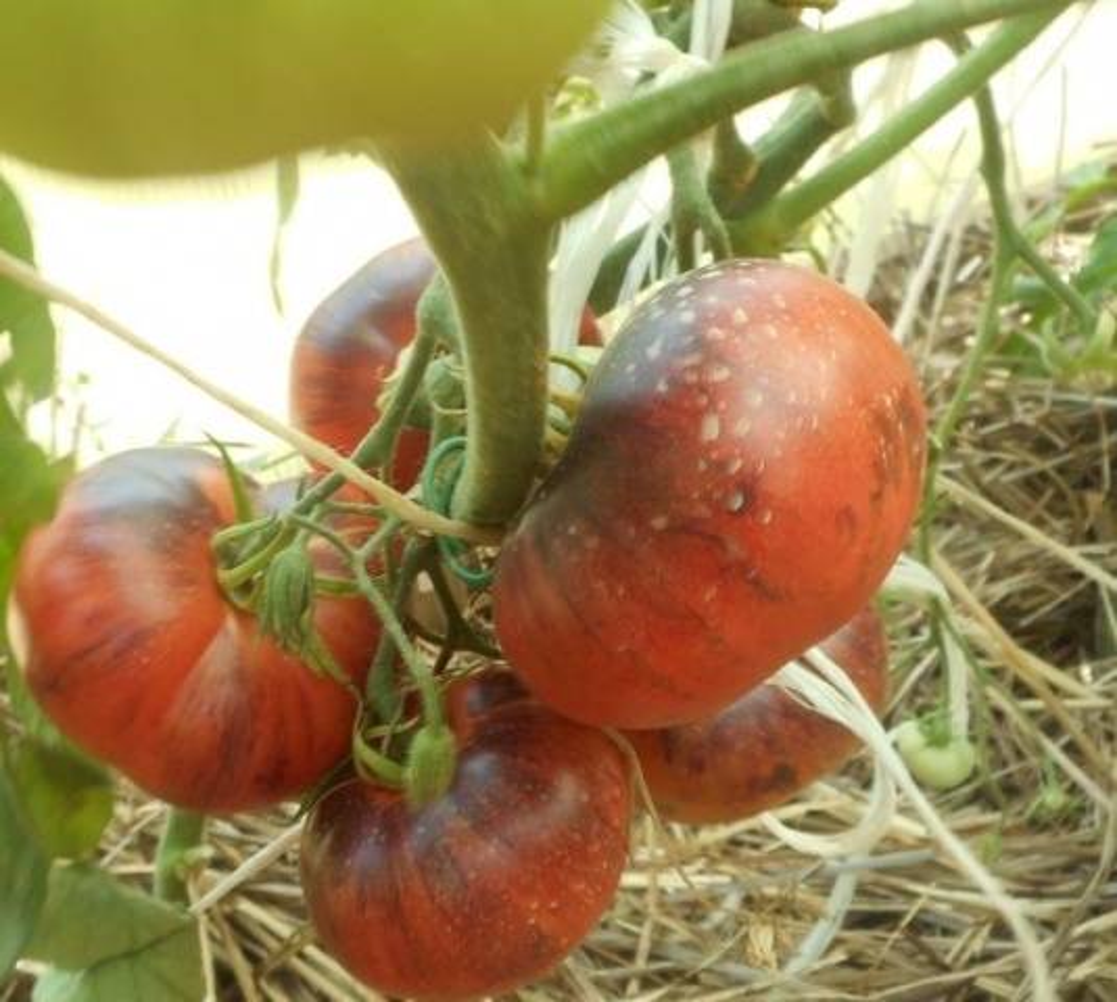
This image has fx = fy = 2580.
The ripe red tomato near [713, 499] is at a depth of 485 mm.
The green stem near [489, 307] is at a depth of 445 mm.
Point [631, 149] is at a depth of 407 mm.
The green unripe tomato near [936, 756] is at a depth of 770 mm.
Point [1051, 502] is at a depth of 1028 mm.
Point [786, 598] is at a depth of 486 mm.
